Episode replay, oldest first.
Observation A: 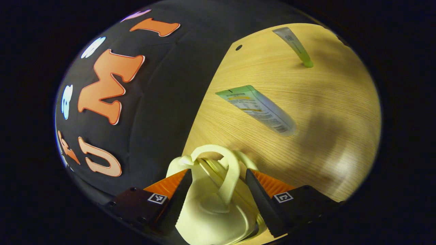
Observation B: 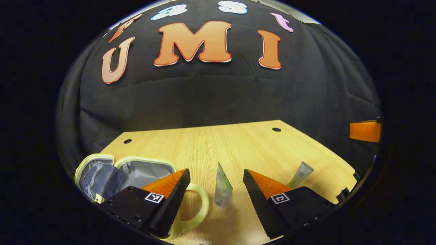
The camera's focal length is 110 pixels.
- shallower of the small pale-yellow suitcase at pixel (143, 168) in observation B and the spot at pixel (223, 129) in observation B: The small pale-yellow suitcase at pixel (143, 168) in observation B.
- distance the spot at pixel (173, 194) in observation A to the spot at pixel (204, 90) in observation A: 0.615 m.
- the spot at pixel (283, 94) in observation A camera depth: 0.219 m.
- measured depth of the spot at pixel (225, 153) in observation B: 0.396 m.
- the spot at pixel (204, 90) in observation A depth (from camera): 0.609 m.
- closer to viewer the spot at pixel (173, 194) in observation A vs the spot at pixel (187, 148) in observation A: The spot at pixel (173, 194) in observation A.
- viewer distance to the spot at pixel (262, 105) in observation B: 0.631 m.
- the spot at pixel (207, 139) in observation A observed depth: 0.453 m.
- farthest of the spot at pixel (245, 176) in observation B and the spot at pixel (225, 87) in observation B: The spot at pixel (225, 87) in observation B.
